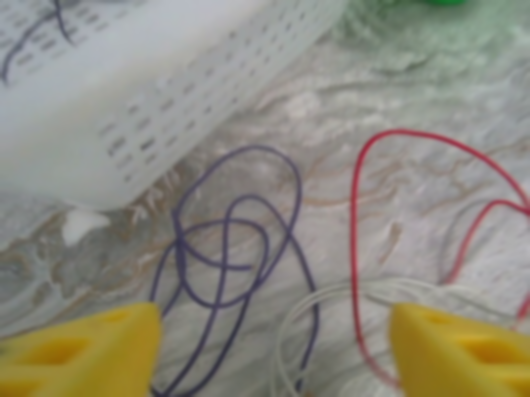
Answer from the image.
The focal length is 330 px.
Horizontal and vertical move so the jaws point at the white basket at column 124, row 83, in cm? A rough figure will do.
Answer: 3 cm to the left, then 7 cm up
